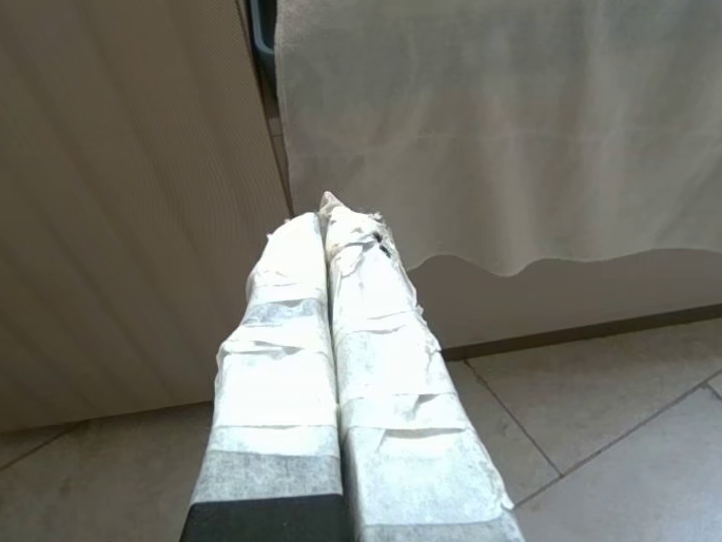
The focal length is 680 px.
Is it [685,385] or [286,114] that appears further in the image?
[685,385]

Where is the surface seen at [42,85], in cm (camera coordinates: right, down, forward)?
(-17.0, -9.9, 33.8)

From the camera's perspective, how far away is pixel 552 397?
72.1 cm

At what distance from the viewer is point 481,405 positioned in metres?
0.72

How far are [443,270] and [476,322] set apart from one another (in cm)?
11.5

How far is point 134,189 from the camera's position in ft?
1.37

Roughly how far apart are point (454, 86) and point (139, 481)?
53.2 cm

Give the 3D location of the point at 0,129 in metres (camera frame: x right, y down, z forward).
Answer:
(-0.205, -0.081, 0.357)

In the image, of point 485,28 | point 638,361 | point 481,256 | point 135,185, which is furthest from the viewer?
point 638,361

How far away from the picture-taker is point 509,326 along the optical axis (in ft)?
2.25

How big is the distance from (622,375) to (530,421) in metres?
0.11

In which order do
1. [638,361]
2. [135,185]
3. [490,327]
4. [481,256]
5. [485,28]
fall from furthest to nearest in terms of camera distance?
[638,361] → [490,327] → [481,256] → [135,185] → [485,28]

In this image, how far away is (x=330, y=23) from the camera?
375 millimetres

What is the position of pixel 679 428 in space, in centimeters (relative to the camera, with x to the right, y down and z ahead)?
(30.5, 15.3, 69.7)

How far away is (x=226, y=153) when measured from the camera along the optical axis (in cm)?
40.5

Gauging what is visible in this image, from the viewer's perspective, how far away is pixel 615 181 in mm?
497

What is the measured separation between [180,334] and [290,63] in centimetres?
28.7

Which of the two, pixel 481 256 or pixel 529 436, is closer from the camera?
pixel 481 256

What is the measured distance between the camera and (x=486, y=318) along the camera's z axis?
2.189 ft

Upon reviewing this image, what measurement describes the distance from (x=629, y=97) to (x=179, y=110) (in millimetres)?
276

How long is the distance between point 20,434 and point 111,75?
563 mm

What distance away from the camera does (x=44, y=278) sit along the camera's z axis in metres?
0.48

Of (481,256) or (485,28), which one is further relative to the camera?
(481,256)
